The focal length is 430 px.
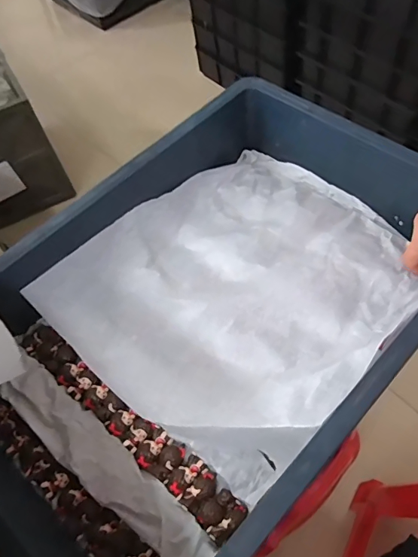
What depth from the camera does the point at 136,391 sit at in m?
0.46

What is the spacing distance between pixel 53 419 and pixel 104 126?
1595mm

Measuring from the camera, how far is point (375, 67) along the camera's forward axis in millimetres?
1192

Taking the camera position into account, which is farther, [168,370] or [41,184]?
[41,184]

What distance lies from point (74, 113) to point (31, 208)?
1.909ft

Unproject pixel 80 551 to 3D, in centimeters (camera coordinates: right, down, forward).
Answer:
(-12.4, 26.5, 39.0)

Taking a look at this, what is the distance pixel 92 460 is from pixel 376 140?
1.612 ft

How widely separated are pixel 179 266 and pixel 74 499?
298mm

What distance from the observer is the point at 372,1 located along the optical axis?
1122 mm

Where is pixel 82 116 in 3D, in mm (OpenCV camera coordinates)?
(-481, -610, 1818)

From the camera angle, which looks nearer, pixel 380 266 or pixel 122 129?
pixel 380 266

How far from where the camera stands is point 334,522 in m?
0.81

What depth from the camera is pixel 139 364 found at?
48.6 centimetres

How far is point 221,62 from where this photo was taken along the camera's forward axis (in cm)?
166.4

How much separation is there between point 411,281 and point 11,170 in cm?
117.6

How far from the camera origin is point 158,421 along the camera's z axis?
0.43 m

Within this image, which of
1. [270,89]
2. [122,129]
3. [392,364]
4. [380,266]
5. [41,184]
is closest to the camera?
[392,364]

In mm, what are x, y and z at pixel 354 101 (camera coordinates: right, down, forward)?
(430, -505, 1307)

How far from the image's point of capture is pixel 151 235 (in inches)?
23.23

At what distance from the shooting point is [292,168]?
0.66m

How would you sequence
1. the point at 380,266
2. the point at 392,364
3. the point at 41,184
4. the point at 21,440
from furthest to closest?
the point at 41,184, the point at 380,266, the point at 21,440, the point at 392,364

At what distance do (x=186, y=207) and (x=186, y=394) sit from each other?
0.924ft

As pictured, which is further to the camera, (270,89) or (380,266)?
(270,89)
